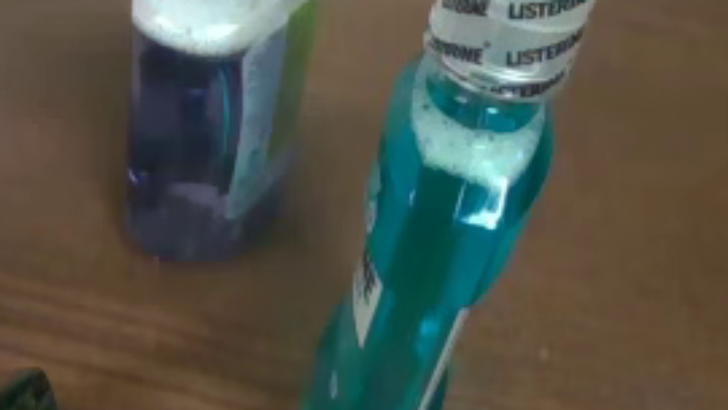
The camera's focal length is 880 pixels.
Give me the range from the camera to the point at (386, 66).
43.6 cm
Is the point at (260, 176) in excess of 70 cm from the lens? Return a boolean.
false
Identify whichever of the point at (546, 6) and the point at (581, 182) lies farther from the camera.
the point at (581, 182)
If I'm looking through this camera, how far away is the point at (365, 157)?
38.3 cm
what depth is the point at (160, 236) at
31.5 cm
